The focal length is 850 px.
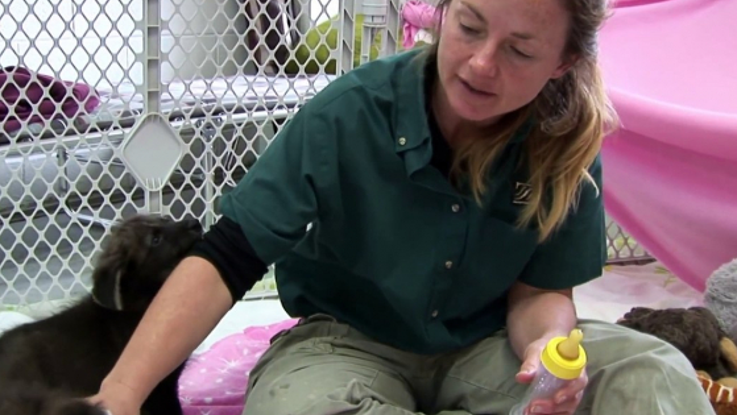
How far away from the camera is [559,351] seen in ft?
3.23

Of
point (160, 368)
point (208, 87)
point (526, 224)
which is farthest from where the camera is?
point (208, 87)

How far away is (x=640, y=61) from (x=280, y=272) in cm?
120

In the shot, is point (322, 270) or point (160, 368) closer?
point (160, 368)

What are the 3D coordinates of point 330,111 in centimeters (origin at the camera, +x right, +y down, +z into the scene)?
(-5, -14, 120)

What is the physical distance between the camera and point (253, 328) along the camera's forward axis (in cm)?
184

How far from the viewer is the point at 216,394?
1.57 m

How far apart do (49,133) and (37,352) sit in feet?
2.61

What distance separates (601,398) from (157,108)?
3.94 feet

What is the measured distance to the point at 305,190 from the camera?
3.85ft

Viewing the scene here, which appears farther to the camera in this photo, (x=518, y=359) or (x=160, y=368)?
(x=518, y=359)

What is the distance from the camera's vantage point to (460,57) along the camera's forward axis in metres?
1.11

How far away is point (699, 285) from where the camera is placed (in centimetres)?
200

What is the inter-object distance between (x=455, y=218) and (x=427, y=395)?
0.31 metres

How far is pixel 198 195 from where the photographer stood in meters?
2.01

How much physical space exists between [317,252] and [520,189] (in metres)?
0.32

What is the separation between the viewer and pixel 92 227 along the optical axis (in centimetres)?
211

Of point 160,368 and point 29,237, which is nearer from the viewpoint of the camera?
point 160,368

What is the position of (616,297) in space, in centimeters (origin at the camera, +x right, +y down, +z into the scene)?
(61, 22, 210)

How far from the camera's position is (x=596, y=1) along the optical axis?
1.11 m

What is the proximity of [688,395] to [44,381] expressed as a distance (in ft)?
2.83

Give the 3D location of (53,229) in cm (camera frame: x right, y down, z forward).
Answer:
(-97, 7, 261)

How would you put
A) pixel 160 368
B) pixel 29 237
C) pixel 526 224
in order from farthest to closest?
pixel 29 237 > pixel 526 224 > pixel 160 368
